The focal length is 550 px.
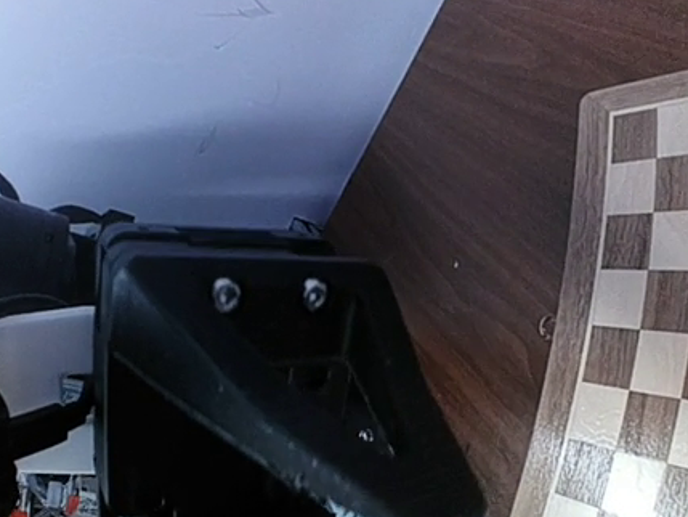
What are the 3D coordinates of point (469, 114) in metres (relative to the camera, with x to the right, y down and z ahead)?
(0.105, -0.119, 0.437)

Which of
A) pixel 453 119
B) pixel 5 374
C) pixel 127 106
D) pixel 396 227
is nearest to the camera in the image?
pixel 5 374

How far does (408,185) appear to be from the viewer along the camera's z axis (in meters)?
0.485

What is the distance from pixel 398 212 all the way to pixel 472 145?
0.097 meters

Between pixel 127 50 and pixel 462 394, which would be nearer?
pixel 462 394

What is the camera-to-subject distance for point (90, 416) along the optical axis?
0.421ft

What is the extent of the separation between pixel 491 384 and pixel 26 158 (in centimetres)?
50.0

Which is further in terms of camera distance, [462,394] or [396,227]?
[396,227]

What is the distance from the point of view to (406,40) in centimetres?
57.7

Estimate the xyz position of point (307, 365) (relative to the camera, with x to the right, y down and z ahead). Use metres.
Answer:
(-0.008, 0.024, 0.120)

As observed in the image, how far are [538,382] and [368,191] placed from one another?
0.280 m

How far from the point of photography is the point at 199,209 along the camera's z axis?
61.1 cm

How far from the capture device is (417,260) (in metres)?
0.448

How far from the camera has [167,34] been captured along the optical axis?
49.3 centimetres

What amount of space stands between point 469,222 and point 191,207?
1.101ft

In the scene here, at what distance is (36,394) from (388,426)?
0.294 ft

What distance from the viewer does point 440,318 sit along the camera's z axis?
408 millimetres

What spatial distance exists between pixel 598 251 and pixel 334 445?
24.9cm

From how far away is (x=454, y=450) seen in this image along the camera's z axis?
3.31 inches

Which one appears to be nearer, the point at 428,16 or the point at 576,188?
the point at 576,188

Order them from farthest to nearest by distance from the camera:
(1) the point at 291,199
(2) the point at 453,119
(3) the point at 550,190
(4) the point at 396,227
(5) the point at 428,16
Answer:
(1) the point at 291,199, (5) the point at 428,16, (4) the point at 396,227, (2) the point at 453,119, (3) the point at 550,190

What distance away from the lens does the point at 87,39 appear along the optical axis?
18.35 inches

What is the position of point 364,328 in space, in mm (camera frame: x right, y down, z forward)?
(5, 15, 116)
